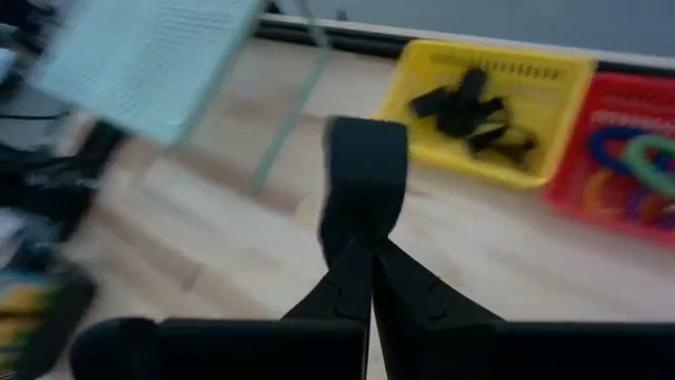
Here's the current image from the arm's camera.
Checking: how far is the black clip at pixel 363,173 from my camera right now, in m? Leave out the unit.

0.103

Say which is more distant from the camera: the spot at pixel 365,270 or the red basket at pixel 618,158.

red basket at pixel 618,158

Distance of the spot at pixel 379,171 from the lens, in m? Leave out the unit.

0.104

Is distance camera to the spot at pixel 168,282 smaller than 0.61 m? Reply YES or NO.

YES

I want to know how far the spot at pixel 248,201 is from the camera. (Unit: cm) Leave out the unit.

42.3

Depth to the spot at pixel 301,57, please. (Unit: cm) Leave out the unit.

47.2

